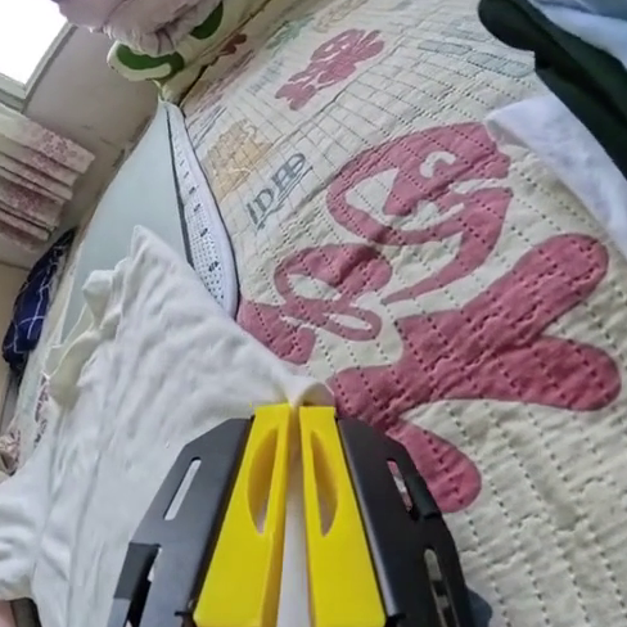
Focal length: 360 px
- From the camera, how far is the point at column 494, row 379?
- ~20.0 cm
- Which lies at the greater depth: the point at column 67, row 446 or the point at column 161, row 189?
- The point at column 161, row 189
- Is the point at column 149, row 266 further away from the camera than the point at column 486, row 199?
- Yes
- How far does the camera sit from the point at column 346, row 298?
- ~30.6 cm
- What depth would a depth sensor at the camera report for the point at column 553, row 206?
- ~21.3 cm
